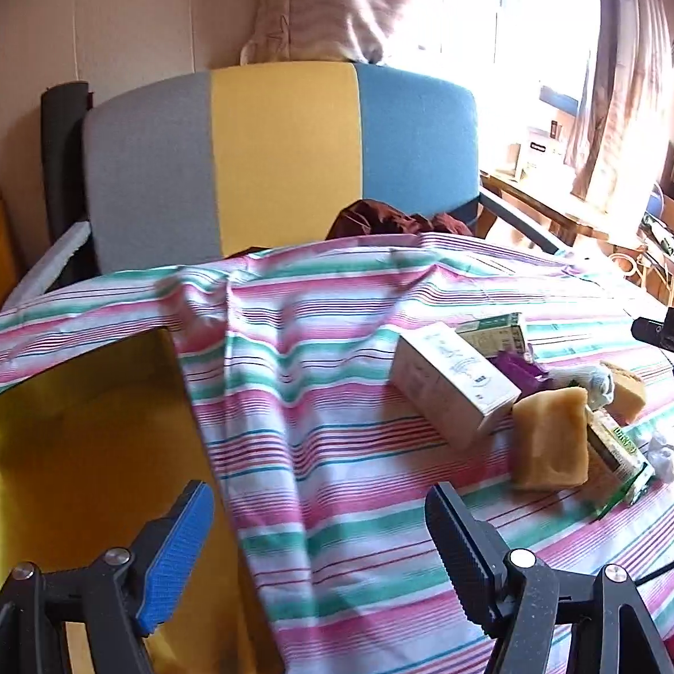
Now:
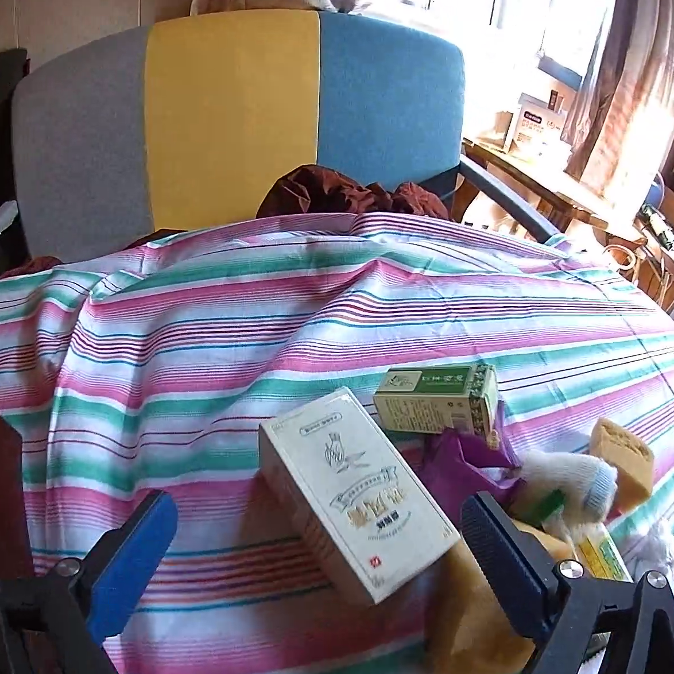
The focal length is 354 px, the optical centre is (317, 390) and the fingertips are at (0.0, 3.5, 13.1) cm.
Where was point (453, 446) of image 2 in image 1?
[505, 359]
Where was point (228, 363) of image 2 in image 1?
[351, 324]
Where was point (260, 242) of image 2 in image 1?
[354, 251]
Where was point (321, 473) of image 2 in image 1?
[439, 357]
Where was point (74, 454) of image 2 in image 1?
[254, 371]
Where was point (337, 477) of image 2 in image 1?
[448, 359]
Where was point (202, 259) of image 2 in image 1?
[313, 261]
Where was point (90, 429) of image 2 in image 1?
[261, 357]
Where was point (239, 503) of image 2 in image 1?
[379, 397]
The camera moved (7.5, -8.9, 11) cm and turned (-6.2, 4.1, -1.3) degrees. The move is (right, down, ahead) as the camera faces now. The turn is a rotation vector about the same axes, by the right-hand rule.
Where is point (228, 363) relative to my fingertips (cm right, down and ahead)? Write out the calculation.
Match in image 1: (351, 324)
Lens distortion: small
With the camera's turn undone = (351, 324) rotated by (6.2, -4.1, 1.3) degrees = (328, 284)
Parallax in x = 328 - 228 = 100 px
Pixels from centre = 328 - 317 = 11 px
Depth = (focal length * move right - pixels from centre * move ahead) / parallax = (354 * 7.5 - 11 * 11) / 100 = (2655 - 121) / 100 = 2534 / 100 = 25.3 cm
Right of the camera = (x - centre x) * depth / focal length = (228 - 317) * 25.3 / 354 = -6.4 cm
Down from the camera = (y - centre y) * depth / focal length = (363 - 390) * 25.3 / 354 = -1.9 cm
From the fingertips = (right, down, depth) - fingertips = (-6.4, -1.9, 25.3) - (0.0, 3.5, 13.1) = (-6.4, -5.4, 12.2) cm
Would the fingertips close on that exact spot? no
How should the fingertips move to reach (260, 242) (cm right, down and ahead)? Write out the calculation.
Match in image 1: (354, 251)
Lens distortion: too large to triangulate
Estimated depth: about 28.1 cm
Right of the camera: about -4.8 cm
Down from the camera: about -12.7 cm
From the fingertips = (right, down, depth) - fingertips = (-4.8, -12.7, 28.1) - (0.0, 3.5, 13.1) = (-4.8, -16.2, 15.0) cm
Would the fingertips close on that exact spot? no
